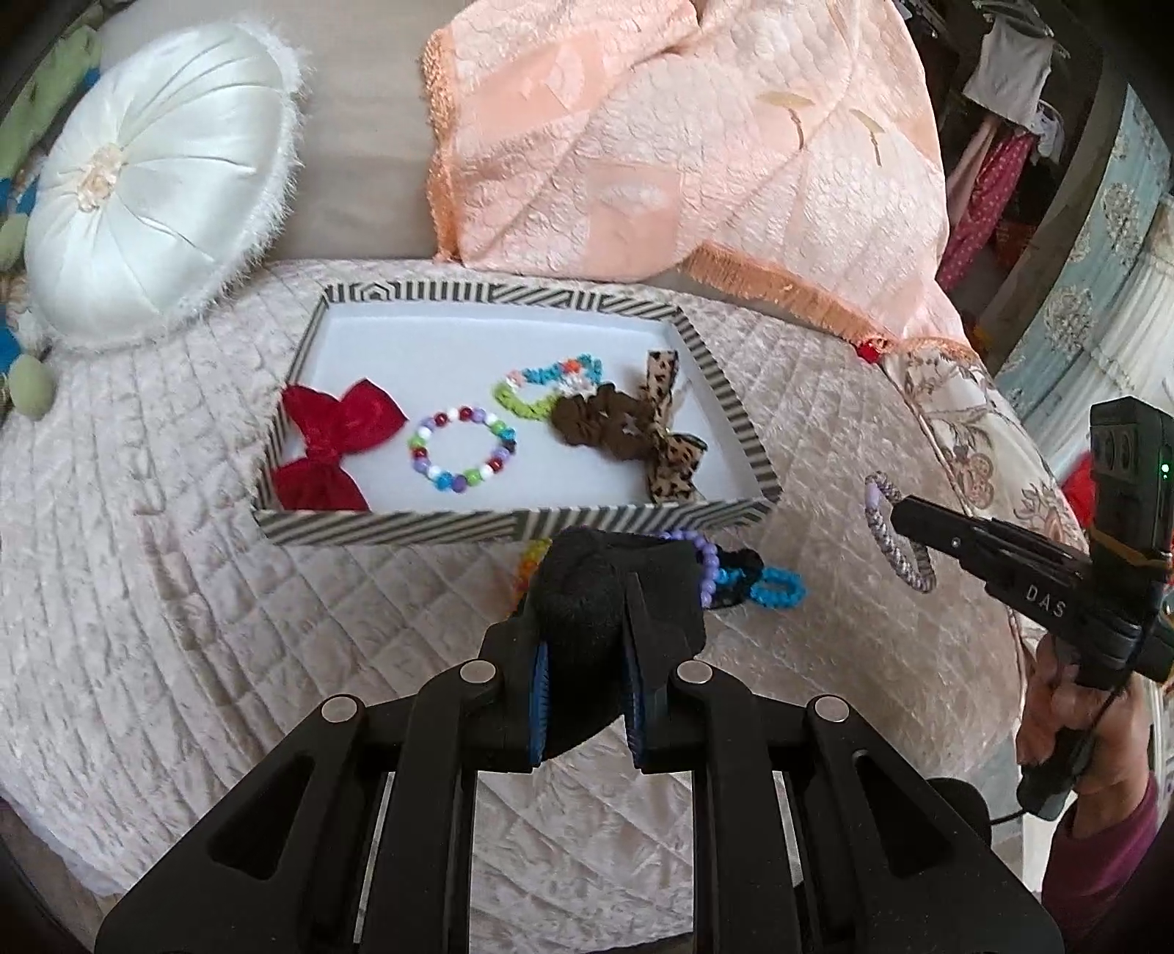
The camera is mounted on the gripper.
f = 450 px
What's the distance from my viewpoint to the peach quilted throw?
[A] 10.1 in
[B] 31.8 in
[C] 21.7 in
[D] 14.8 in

[D]

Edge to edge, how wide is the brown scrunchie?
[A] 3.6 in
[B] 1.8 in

[B]

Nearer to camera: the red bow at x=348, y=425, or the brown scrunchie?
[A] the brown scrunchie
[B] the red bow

[B]

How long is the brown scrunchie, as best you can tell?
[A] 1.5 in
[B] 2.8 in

[B]

